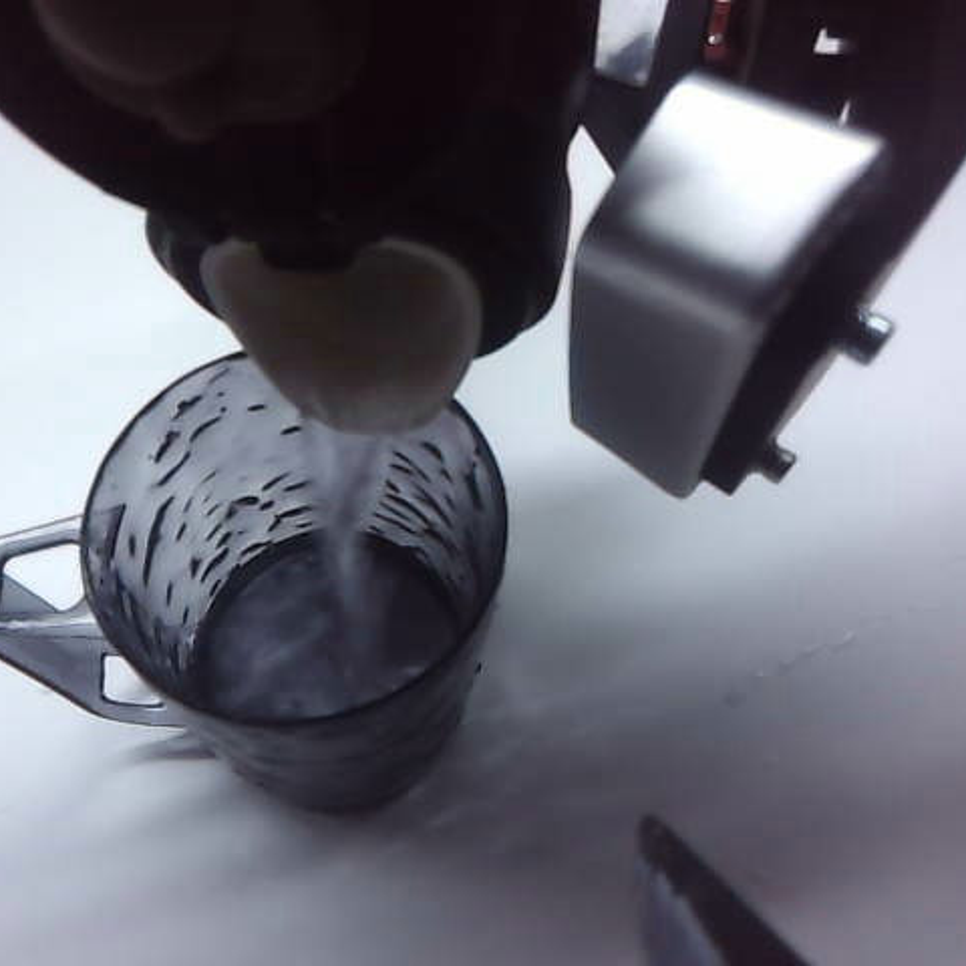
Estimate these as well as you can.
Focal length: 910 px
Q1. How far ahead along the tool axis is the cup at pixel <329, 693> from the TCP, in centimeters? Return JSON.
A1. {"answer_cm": 12.0}

